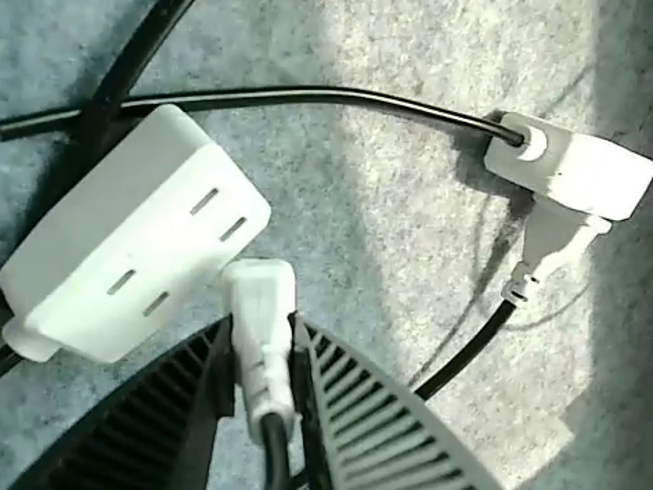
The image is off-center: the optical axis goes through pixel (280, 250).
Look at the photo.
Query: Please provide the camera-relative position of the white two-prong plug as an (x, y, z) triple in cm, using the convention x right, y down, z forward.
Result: (-0.5, 1.1, 12.5)
